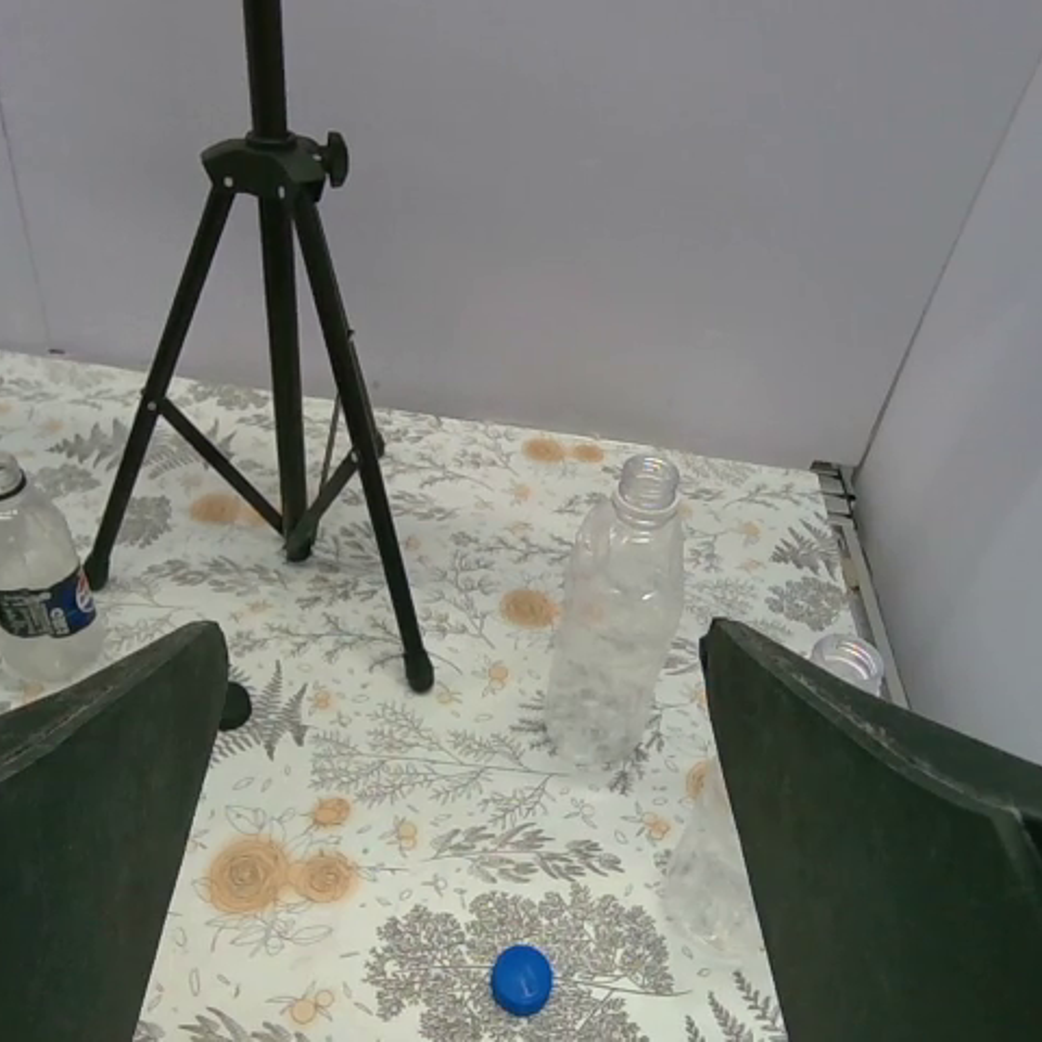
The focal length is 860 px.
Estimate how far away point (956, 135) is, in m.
0.611
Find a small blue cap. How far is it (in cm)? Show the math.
Pixel: (522, 975)
Opposite edges: (491, 980), (552, 980)
Size in pixels = 552 - 491 = 61 px
True size ≈ 3.0 cm
Depth = focal length · true size / size in pixels = 860 · 3.0 / 61 = 42.3 cm
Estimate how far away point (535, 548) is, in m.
0.674
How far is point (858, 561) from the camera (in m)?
0.708
